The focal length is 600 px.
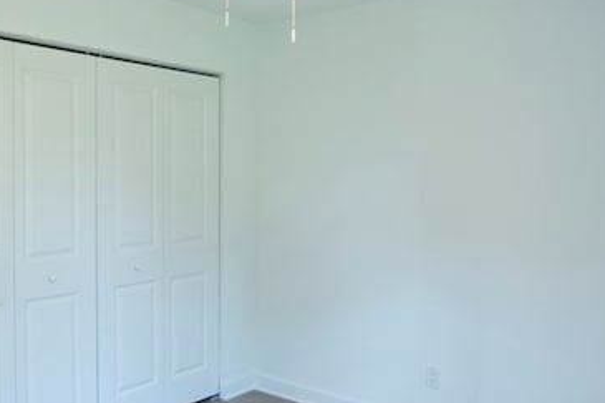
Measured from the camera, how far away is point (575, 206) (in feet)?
9.60

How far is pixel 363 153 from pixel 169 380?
1.79 metres

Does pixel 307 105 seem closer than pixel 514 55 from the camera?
No

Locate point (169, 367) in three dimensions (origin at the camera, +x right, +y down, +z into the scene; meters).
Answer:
(-0.80, 1.00, 3.55)

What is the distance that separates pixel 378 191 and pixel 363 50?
2.73 feet

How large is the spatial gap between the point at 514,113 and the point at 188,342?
2.28m

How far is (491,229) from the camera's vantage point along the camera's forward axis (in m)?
3.16

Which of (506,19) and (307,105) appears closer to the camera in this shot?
(506,19)

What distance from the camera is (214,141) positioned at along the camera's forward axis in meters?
3.82

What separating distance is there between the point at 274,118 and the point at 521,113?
1.58 metres

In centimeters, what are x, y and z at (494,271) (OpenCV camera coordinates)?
(98, 36, 315)

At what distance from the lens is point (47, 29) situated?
2.80 meters

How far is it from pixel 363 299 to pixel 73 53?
2129mm

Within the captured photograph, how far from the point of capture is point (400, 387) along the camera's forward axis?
3.46 m

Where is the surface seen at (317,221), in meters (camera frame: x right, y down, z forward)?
(0.09, 0.12, 3.79)

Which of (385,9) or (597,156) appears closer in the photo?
(597,156)

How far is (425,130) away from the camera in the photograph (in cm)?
335

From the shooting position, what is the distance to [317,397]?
3.80 meters

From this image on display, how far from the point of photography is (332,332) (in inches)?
147

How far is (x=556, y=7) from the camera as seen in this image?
2949mm

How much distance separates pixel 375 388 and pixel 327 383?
1.12ft
